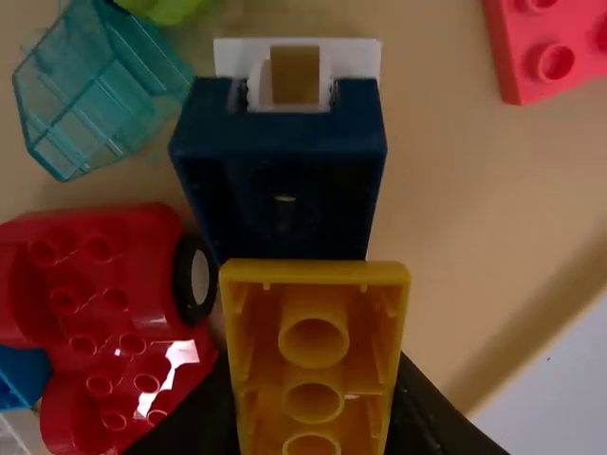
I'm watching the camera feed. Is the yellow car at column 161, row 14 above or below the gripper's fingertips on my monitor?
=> In the image, the yellow car at column 161, row 14 is above the gripper's fingertips.
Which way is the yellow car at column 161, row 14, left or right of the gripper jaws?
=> In this image, the yellow car at column 161, row 14 sits on the gripper's left.
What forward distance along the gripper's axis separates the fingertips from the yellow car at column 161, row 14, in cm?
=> Counting only the direction the gripper points, the yellow car at column 161, row 14 is ahead of the jaw tips by 2.3 cm.
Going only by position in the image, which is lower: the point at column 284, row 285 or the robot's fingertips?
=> In the image, the robot's fingertips appear lower than the point at column 284, row 285.
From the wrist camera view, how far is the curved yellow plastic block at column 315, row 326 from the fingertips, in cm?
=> Measured at the fingertips, my distance to the curved yellow plastic block at column 315, row 326 is 2.9 cm.
